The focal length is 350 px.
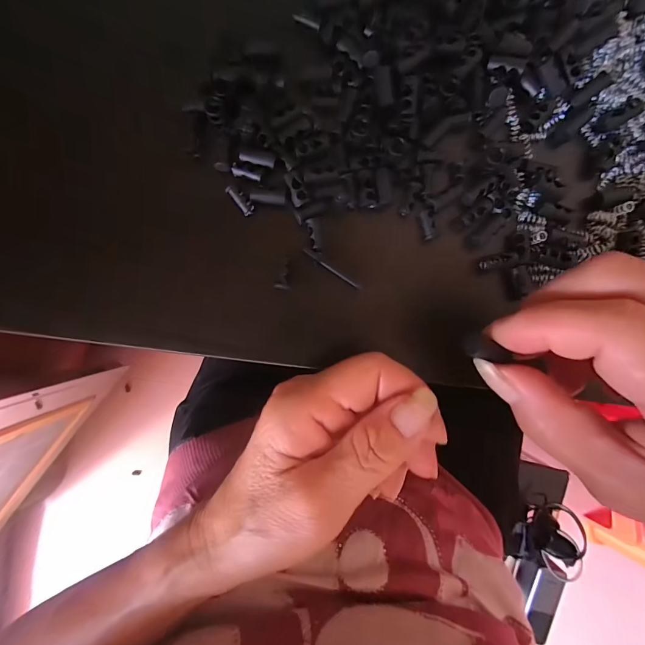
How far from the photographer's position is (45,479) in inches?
33.34

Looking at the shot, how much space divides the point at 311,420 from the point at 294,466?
19 mm

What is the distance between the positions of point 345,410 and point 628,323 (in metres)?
0.097

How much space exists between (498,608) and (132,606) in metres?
0.258

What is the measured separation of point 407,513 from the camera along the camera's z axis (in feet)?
0.913

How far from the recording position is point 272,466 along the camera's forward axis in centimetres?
14.1

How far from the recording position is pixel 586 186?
0.670 feet

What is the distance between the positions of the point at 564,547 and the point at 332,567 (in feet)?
1.820

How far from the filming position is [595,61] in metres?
0.190

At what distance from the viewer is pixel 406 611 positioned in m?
0.219

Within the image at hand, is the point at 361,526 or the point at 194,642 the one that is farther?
the point at 361,526

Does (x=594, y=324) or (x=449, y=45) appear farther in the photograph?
(x=449, y=45)

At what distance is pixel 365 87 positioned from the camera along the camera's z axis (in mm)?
182

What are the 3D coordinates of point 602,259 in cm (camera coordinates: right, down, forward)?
(9.4, -2.1, 11.9)

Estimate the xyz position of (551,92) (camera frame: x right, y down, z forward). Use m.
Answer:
(0.122, -0.123, 0.189)

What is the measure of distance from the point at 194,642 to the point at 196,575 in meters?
0.068

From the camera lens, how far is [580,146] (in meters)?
0.202

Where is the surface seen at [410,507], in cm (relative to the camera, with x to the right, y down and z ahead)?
(7.1, 14.9, 28.5)

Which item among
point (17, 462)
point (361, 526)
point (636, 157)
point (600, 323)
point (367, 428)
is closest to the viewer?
point (600, 323)

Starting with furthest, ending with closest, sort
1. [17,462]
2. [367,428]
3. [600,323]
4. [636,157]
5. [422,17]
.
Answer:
1. [17,462]
2. [636,157]
3. [422,17]
4. [367,428]
5. [600,323]

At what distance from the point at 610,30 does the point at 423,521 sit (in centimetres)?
32.7

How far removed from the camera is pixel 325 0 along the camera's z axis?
0.179 meters

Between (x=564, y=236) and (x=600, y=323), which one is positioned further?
(x=564, y=236)
